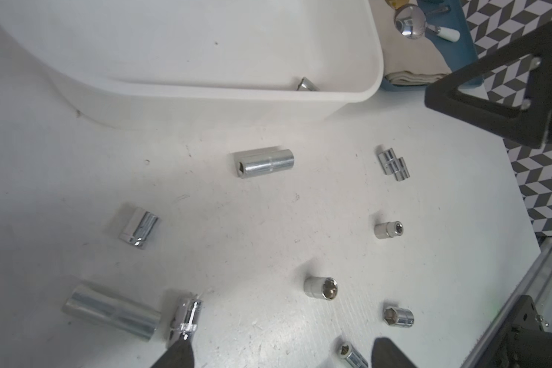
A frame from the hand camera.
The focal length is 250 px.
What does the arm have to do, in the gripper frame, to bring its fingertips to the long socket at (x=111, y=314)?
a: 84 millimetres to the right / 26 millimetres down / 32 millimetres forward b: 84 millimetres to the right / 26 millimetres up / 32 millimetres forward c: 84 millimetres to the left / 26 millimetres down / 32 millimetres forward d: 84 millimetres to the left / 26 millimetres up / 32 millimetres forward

c

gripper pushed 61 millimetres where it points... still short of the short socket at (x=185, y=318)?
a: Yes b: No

b

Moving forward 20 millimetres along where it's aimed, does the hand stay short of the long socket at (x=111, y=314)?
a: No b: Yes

b

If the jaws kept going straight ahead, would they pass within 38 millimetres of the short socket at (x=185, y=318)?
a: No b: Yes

a

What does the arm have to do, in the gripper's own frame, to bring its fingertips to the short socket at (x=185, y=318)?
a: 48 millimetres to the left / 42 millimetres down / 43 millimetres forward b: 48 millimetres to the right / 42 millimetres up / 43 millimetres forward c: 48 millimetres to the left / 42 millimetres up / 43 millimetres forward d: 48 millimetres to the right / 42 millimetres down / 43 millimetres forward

a

